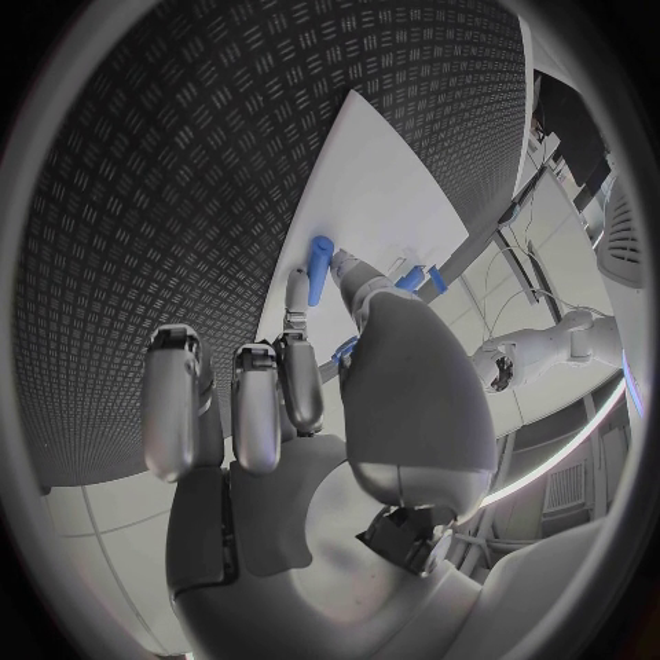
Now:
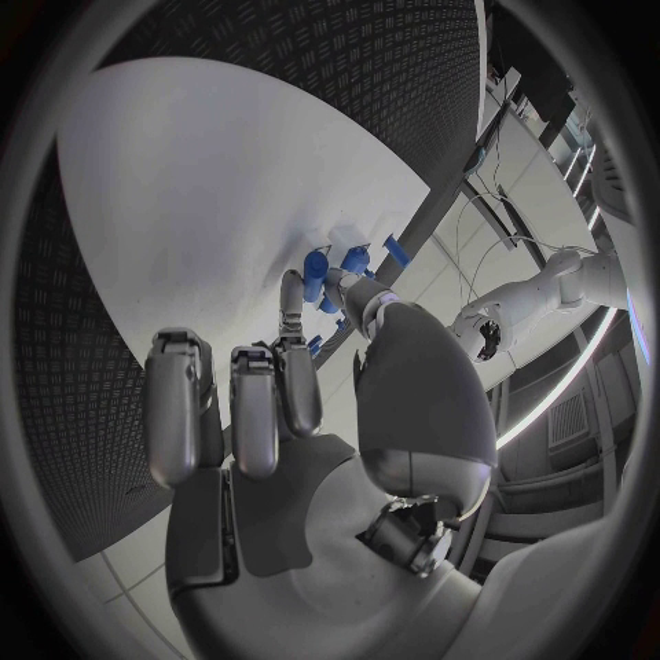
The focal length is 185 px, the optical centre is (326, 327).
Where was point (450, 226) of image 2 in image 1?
[480, 271]
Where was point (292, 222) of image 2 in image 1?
[391, 235]
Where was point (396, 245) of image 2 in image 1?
[438, 274]
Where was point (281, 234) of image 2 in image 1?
[383, 240]
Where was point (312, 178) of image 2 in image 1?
[410, 213]
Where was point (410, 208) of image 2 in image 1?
[451, 247]
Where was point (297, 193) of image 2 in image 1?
[401, 219]
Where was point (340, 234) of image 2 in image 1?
[410, 253]
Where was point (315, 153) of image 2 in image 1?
[417, 199]
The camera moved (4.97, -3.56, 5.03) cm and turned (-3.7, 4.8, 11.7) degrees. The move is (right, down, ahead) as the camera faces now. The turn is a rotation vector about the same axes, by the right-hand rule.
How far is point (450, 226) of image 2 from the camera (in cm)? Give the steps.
Match in image 1: (480, 271)
Lens distortion: too large to triangulate
Depth ≈ 119.1 cm
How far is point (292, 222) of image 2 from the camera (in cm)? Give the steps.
Match in image 1: (391, 235)
Lens distortion: too large to triangulate
Depth ≈ 10.0 cm
